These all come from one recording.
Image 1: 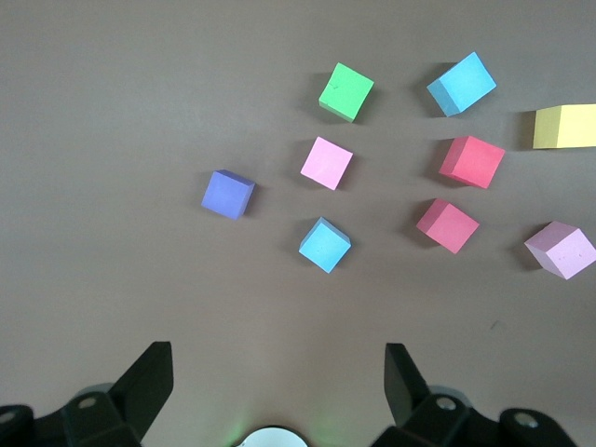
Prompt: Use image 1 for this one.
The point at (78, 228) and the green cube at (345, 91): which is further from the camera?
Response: The point at (78, 228)

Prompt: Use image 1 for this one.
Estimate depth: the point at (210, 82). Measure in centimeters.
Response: Approximately 59.2 cm

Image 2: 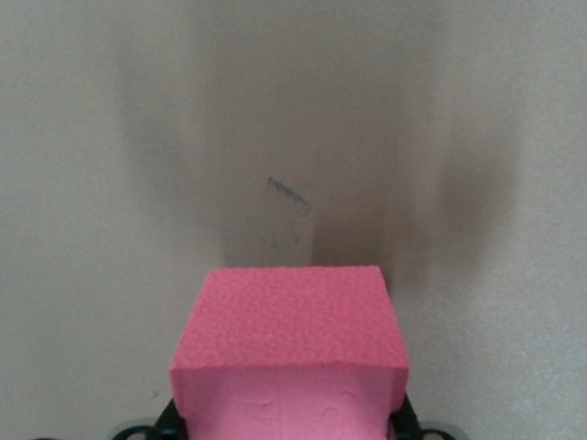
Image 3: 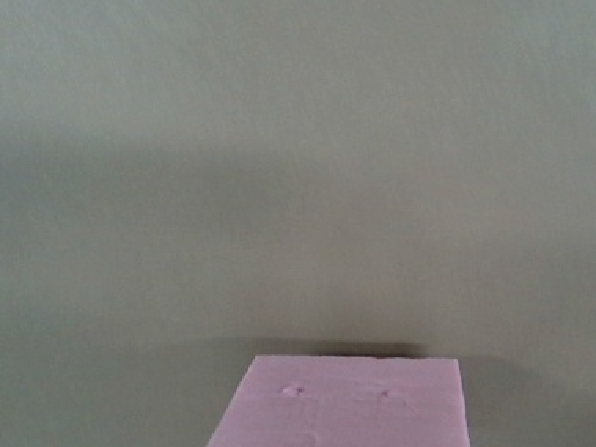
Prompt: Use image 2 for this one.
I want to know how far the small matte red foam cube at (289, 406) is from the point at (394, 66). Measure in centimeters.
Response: Approximately 11.3 cm

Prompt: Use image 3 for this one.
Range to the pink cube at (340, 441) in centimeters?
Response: Approximately 12.6 cm

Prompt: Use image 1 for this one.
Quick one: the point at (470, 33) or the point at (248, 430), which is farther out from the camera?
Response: The point at (248, 430)

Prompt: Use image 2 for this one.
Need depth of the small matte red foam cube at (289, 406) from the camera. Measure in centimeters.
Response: Approximately 12.2 cm

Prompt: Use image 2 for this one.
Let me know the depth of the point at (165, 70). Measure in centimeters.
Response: Approximately 19.2 cm

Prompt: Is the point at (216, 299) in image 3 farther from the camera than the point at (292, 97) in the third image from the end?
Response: Nope

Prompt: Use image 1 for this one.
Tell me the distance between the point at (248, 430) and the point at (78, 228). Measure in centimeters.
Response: Approximately 50.6 cm

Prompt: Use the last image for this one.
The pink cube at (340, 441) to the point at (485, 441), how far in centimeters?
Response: Approximately 9.6 cm

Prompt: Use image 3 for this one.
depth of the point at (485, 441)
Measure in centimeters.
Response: Approximately 19.8 cm

